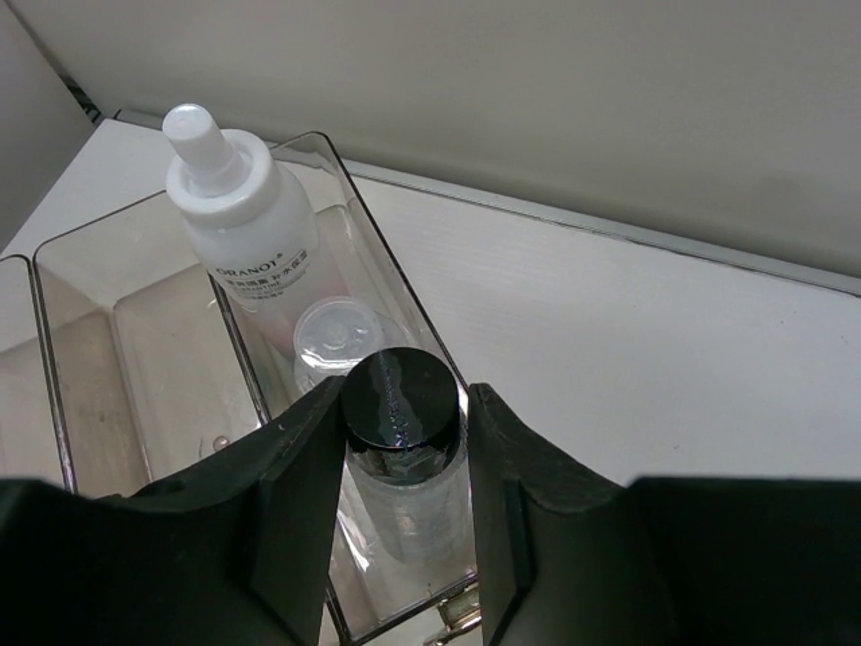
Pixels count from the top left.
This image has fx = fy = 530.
Would an arrow drawn from the gripper pointing away from the white bottle at 240,202 aim to the right or left?
Right.
Looking from the camera, where would a wedge on the white bottle at 240,202 stop it from drifting sideways into the black cap at 397,395, right or left?
Right.
If a gradient fades the image to black at its bottom edge, which of the white bottle at 240,202 or the black cap at 397,395 would be dimmed more?
The black cap.
